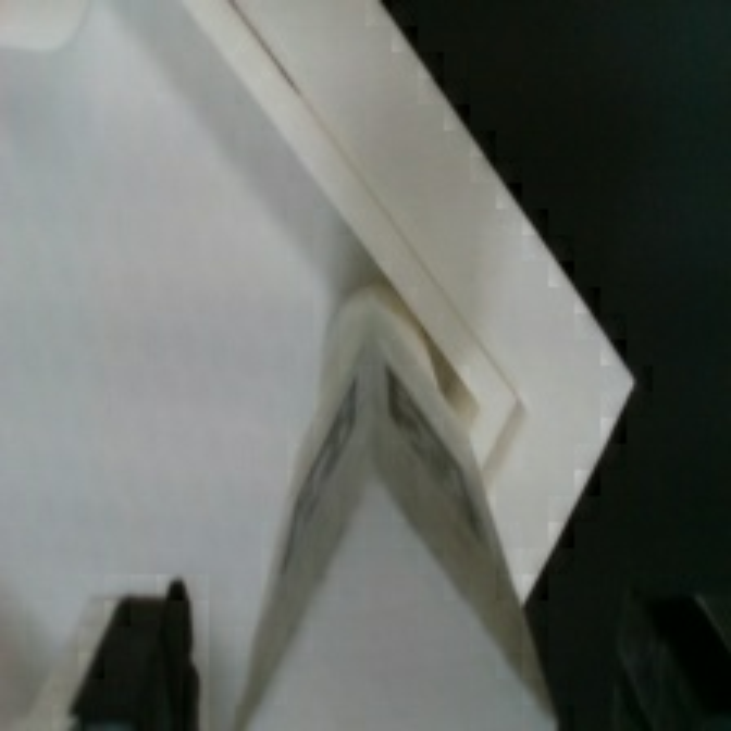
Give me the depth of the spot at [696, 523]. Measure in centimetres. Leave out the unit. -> 17.2
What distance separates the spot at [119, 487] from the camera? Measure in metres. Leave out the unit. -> 0.161
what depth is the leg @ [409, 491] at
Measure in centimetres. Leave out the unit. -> 7.0
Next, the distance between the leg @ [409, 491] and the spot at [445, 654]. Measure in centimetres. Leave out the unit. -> 1.3
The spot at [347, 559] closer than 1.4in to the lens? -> No.
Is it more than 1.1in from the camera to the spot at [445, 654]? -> Yes.
